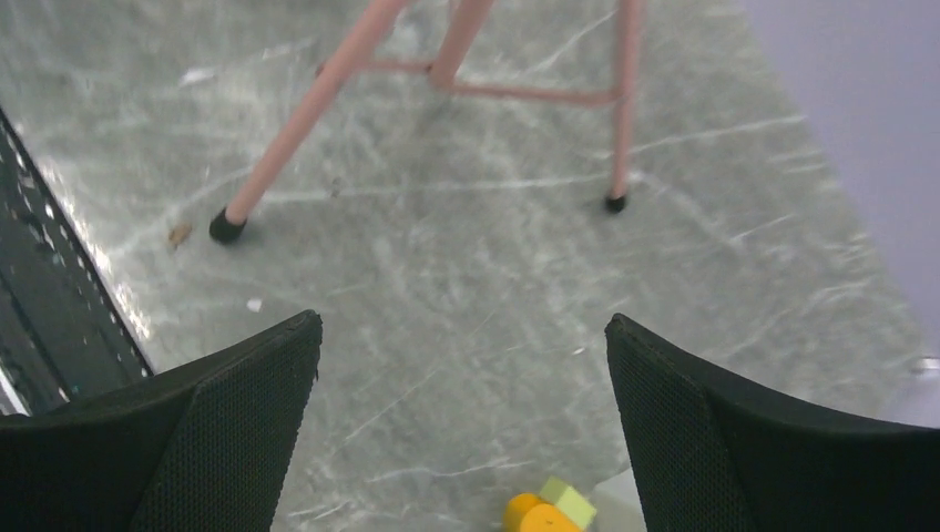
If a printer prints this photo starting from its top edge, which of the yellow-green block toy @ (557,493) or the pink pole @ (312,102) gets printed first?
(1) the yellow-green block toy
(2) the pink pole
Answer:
2
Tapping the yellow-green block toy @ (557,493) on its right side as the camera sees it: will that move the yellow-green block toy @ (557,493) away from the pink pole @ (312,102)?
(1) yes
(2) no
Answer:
2
